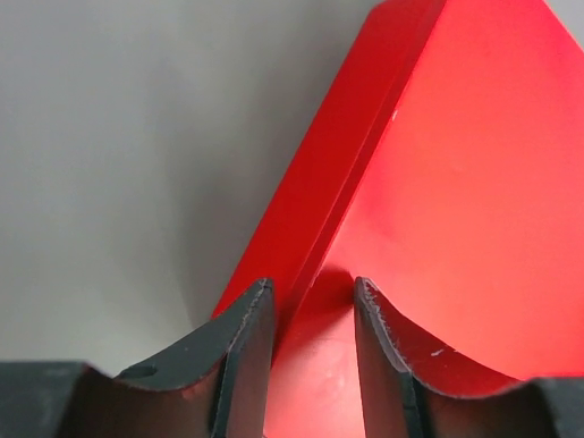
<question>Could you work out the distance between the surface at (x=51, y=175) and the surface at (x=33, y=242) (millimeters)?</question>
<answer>26</answer>
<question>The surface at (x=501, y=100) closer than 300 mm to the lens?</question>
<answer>yep</answer>
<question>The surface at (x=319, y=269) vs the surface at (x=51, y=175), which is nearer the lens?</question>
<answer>surface at (x=319, y=269)</answer>
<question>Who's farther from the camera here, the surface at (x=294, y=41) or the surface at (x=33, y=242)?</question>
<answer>surface at (x=294, y=41)</answer>
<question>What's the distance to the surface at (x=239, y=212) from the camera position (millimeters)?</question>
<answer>199</answer>
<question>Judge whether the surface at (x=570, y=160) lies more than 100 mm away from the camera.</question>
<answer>yep</answer>
